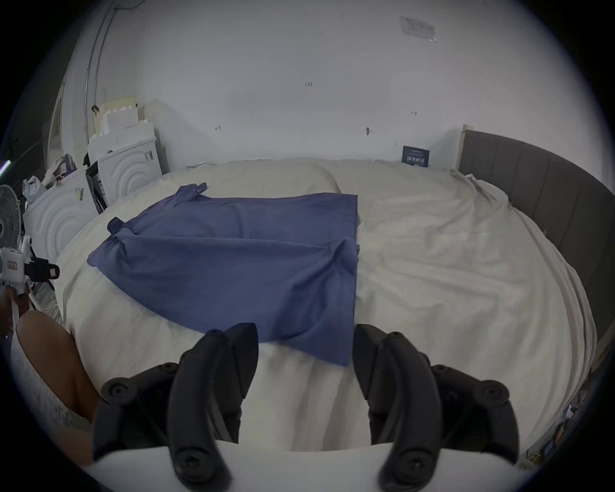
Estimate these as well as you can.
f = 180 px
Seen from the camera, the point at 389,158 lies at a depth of 94 centimeters.
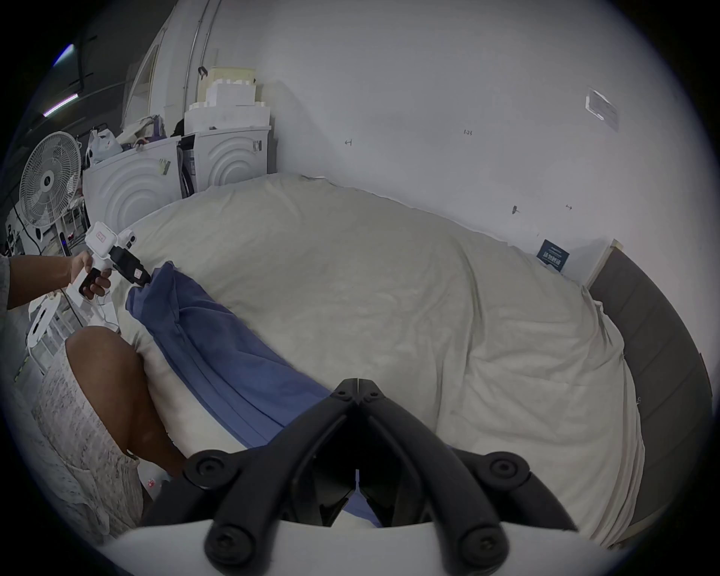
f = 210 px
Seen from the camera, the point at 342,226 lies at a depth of 66 centimeters.
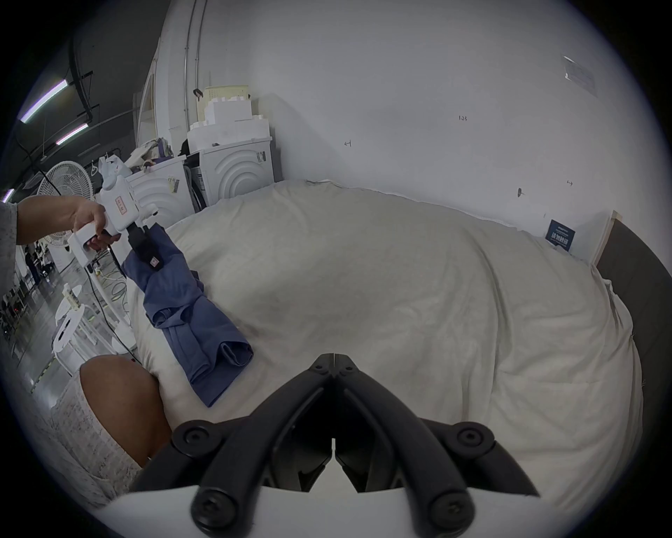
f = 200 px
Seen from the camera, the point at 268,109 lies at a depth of 121 centimeters.
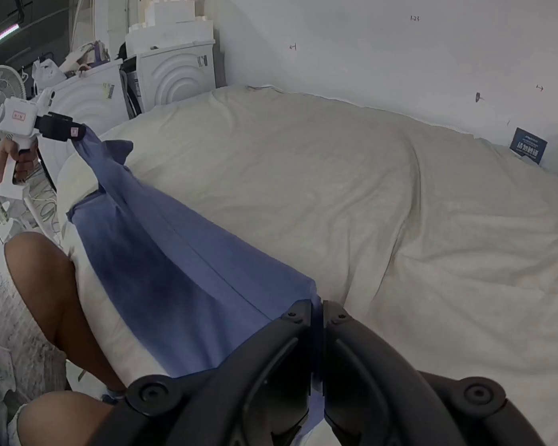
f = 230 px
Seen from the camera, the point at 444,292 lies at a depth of 24 centimeters.
